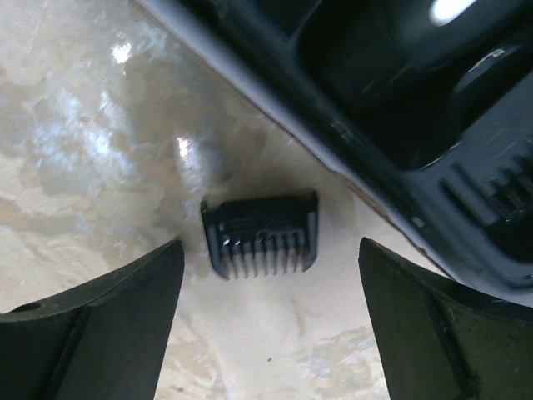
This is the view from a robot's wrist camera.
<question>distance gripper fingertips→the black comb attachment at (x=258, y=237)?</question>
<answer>1.1cm</answer>
